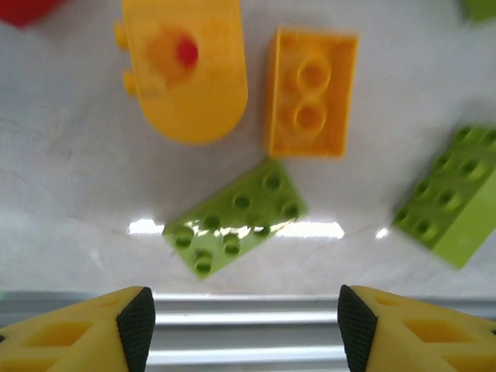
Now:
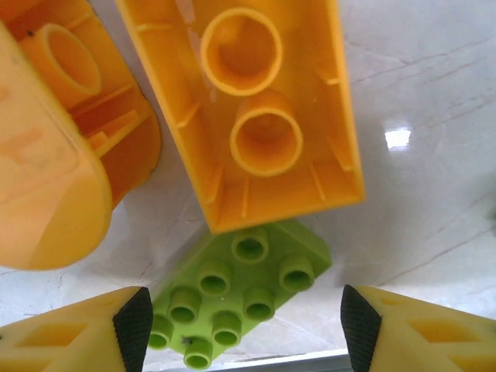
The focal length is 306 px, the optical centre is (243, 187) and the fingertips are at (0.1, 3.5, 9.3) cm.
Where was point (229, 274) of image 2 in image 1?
[253, 200]
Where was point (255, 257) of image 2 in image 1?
[272, 191]
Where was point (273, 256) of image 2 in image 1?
[282, 194]
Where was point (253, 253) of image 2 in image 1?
[272, 188]
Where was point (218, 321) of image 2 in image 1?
[228, 240]
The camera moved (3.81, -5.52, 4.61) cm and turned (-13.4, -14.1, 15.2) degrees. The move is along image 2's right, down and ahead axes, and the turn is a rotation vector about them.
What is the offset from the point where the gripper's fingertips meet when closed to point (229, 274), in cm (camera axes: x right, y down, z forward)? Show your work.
Same point in image 1: (253, 200)
Lens distortion: small
With the camera's turn undone = (253, 200) rotated by (13.4, 14.1, -15.2) degrees = (324, 113)
Parallax in y = 113 - 274 = -161 px
Pixels from centre = 113 - 187 = -74 px
Depth = (focal length × move down - pixels from centre × move ahead) / parallax = (306 × (-5.52) - (-74) × 4.61) / (-161) = (-1689.12 - (-341.14)) / (-161) = -1347.98 / (-161) = 8.4 cm
Right of the camera = (x - centre x) × depth / focal length = (229 - 243) × 8.4 / 306 = -0.4 cm
Down from the camera = (y - centre y) × depth / focal length = (274 - 187) × 8.4 / 306 = 2.4 cm
Offset = (right, down, depth) - fingertips = (-0.4, 2.4, 8.4) - (0.1, 3.5, 9.3) = (-0.5, -1.1, -0.9) cm
Would the fingertips close on that exact spot? maybe
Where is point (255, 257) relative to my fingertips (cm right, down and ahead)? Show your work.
Same point in image 1: (272, 191)
Lens distortion: small
With the camera's turn undone = (272, 191) rotated by (13.4, 14.1, -15.2) degrees = (343, 98)
Parallax in y = 98 - 257 = -159 px
Pixels from centre = 98 - 187 = -89 px
Depth = (focal length × move down - pixels from centre × move ahead) / parallax = (306 × (-5.52) - (-89) × 4.61) / (-159) = (-1689.12 - (-410.29)) / (-159) = -1278.83 / (-159) = 8.0 cm
Right of the camera = (x - centre x) × depth / focal length = (255 - 243) × 8.0 / 306 = 0.3 cm
Down from the camera = (y - centre y) × depth / focal length = (257 - 187) × 8.0 / 306 = 1.8 cm
Offset = (right, down, depth) - fingertips = (0.3, 1.8, 8.0) - (0.1, 3.5, 9.3) = (0.2, -1.7, -1.3) cm
Would the fingertips close on that exact spot? no
